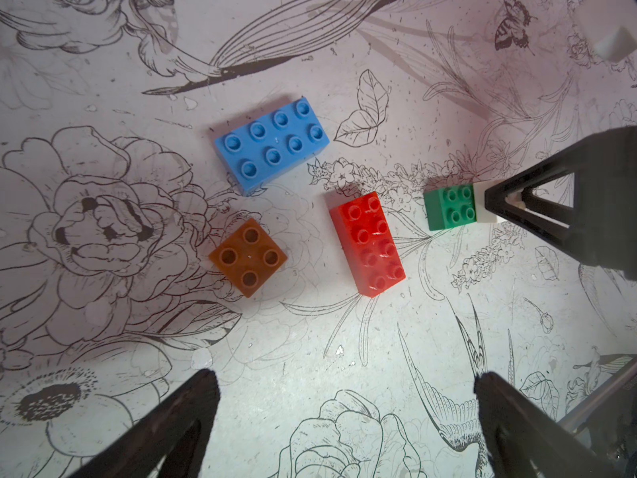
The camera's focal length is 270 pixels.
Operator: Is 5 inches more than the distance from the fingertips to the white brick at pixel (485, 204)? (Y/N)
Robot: N.
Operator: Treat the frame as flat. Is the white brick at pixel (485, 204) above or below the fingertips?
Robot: Above.
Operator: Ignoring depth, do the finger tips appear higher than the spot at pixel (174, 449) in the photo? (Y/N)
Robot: Y.
